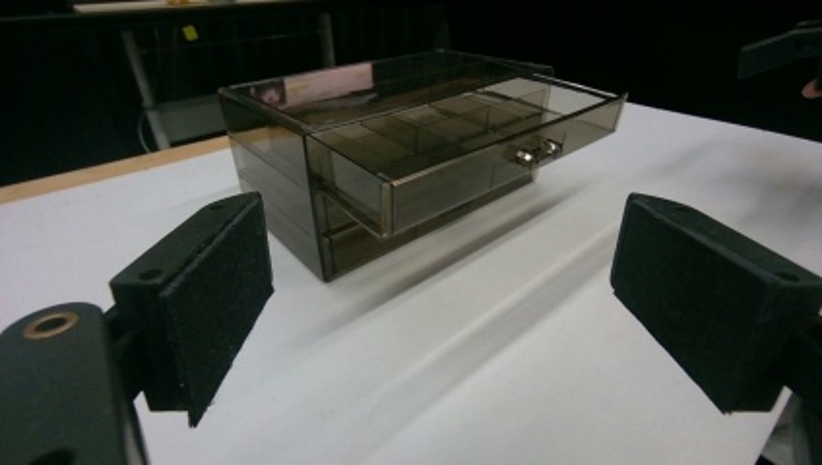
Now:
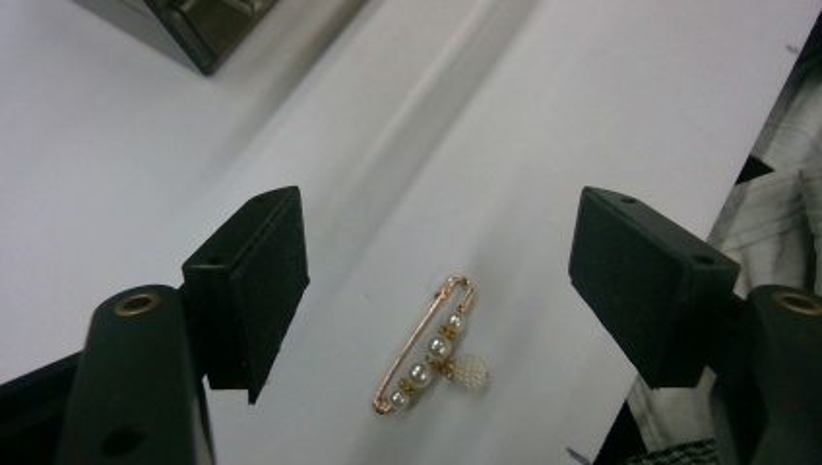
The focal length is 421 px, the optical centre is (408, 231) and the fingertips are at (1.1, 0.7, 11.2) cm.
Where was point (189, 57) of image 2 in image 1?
[321, 267]
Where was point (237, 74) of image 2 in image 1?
[345, 286]
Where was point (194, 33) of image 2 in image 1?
[330, 254]
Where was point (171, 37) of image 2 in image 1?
[317, 252]
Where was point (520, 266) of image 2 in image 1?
out of view
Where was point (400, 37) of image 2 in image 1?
[466, 292]
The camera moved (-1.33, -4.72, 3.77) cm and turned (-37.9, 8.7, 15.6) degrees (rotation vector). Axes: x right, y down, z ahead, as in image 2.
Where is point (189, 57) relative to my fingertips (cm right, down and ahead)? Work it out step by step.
In image 1: (321, 267)
Lens distortion: small
Corrected for the turn = (321, 267) rotated by (37.9, -8.7, -15.6) degrees = (201, -4)
Disparity in y = -4 − 57 = -61 px
Pixels from centre = -4 − 231 = -235 px
Depth = (focal length × move down − pixels from centre × move ahead) / disparity = (421 × (-4.72) − (-235) × 3.77) / (-61) = (-1987.12 − (-885.95)) / (-61) = -1101.17 / (-61) = 18.1 cm
Right of the camera ≈ -9.6 cm
Down from the camera ≈ -7.5 cm
From the fingertips = (right, down, depth) − fingertips = (-9.6, -7.5, 18.1) − (1.1, 0.7, 11.2) = (-10.7, -8.2, 6.9) cm
If I closed now, would that point be between the fingertips? no
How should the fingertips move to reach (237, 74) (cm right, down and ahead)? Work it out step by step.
In image 1: (345, 286)
Lens distortion: small
Corrected for the turn = (345, 286) rotated by (37.9, -8.7, -15.6) degrees = (240, 13)
Disparity in y = 13 − 74 = -61 px
Pixels from centre = 13 − 231 = -218 px
Depth = (focal length × move down − pixels from centre × move ahead) / disparity = (421 × (-4.72) − (-218) × 3.77) / (-61) = (-1987.12 − (-821.86)) / (-61) = -1165.26 / (-61) = 19.1 cm
Right of the camera = (x − centre x) × depth / focal length = (237 − 408) × 19.1 / 421 = -7.8 cm
Down from the camera = (y − centre y) × depth / focal length = (74 − 231) × 19.1 / 421 = -7.1 cm
From the fingertips = (right, down, depth) − fingertips = (-7.8, -7.1, 19.1) − (1.1, 0.7, 11.2) = (-8.9, -7.8, 7.9) cm
If I closed now, would that point be between the fingertips? no
